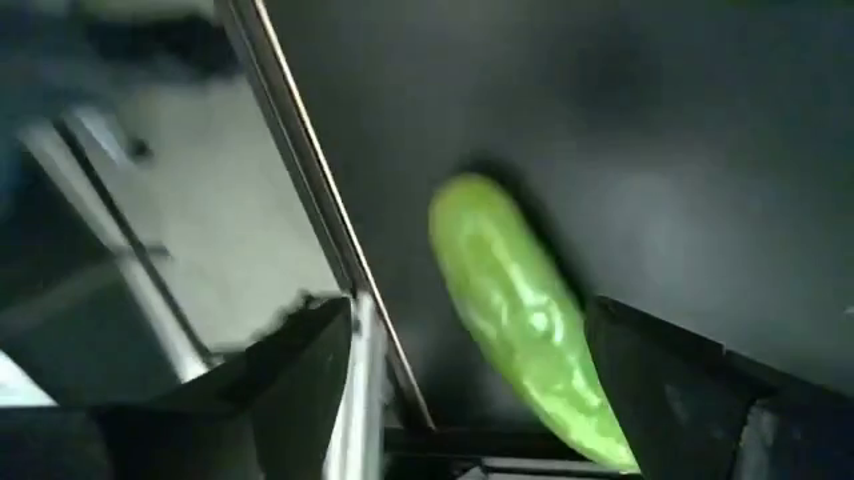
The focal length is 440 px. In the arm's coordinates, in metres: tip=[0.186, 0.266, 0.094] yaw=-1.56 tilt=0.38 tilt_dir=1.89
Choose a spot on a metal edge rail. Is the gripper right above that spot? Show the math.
Metal edge rail: at (314, 200)
Spot straight below the gripper: (544, 184)
Offset right in the image ≈ -0.124 m
Offset up in the image ≈ -0.025 m
Image right, in the arm's axes = (cos(yaw), sin(yaw)) = (cos(-1.56), sin(-1.56)) = (0.011, -1.000)
Image up, in the arm's axes = (-sin(yaw), cos(yaw)) = (1.000, 0.011)
Move = offset right * image right + offset up * image up = -0.124 * (0.011, -1.000) + (-0.025) * (1.000, 0.011) = (-0.026, 0.124) m
Target = tip + move = (0.186, 0.266) + (-0.026, 0.124) = (0.160, 0.390) m
Length of the move = sqrt((-0.026)^2 + 0.124^2) = 0.127 m
Lined up (within 0.02 m)? 0.127 >= 0.02, so no
